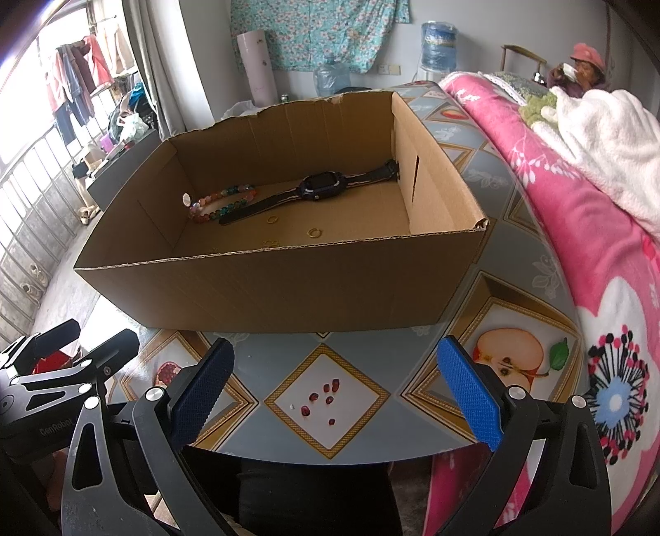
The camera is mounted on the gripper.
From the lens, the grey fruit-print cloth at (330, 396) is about 17.3 centimeters away.
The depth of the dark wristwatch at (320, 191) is 28.5 centimeters.
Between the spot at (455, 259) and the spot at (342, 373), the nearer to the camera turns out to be the spot at (455, 259).
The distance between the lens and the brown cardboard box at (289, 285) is 13.4 centimeters.
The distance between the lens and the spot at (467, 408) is 7.5 centimeters.
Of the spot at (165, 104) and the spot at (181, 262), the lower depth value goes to the spot at (181, 262).
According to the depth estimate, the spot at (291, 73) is 152.7 centimeters from the camera.
